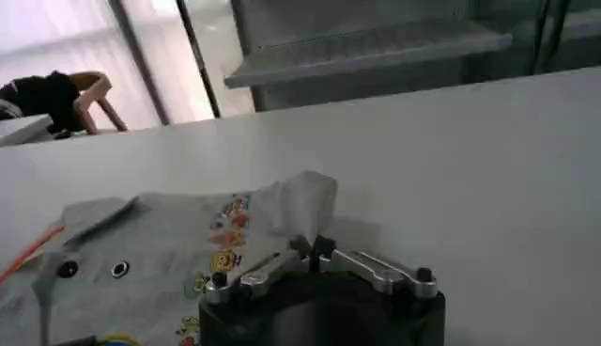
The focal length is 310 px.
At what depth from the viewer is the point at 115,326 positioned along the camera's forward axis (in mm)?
219

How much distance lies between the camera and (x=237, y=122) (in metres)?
0.525

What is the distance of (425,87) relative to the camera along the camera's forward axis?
1.334m

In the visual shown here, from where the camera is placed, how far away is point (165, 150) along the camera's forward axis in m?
0.477

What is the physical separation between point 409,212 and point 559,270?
10.6 cm

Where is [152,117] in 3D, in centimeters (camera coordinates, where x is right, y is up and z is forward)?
(-94.6, 37.9, 193.1)

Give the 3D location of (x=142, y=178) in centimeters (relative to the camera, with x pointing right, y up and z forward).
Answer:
(-21.7, 0.1, 41.5)

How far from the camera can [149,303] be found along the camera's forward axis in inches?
8.85

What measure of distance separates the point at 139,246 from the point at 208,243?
0.069m

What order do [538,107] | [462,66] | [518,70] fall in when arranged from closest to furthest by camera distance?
1. [538,107]
2. [518,70]
3. [462,66]

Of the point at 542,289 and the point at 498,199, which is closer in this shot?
the point at 542,289

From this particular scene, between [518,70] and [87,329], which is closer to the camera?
[87,329]

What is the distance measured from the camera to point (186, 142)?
0.491 metres

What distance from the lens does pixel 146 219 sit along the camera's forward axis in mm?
316

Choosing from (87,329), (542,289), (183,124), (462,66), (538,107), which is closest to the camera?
(542,289)

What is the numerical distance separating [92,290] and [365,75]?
1.287 meters

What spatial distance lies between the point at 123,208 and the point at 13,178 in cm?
31.7

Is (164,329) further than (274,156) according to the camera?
No

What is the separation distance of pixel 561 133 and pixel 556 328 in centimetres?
24.7

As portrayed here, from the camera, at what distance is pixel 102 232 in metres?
0.313

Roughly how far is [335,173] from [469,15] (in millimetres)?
1203

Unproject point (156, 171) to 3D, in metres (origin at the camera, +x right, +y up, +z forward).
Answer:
(-0.202, 0.010, 0.423)

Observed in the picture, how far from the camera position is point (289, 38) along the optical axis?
133.3 cm
